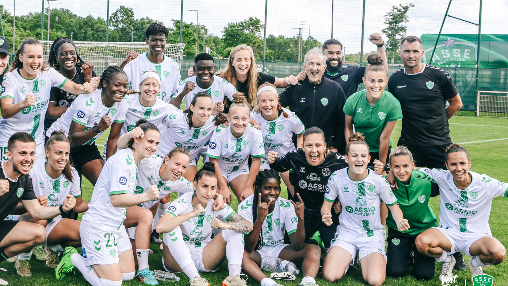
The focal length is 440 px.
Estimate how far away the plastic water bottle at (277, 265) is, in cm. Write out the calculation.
Edges: (260, 266), (299, 271)
Actual size ≈ 37.2 cm
Apparent size = √((299 - 260)² + (271 - 266)²) = 39 px
Depth = focal length · actual size / apparent size = 440 · 37.2 / 39 = 419.7 cm
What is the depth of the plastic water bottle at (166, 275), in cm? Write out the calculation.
Edges: (154, 273), (179, 279)
Actual size ≈ 23.9 cm
Apparent size = √((179 - 154)² + (279 - 273)²) = 26 px
Depth = focal length · actual size / apparent size = 440 · 23.9 / 26 = 404.5 cm
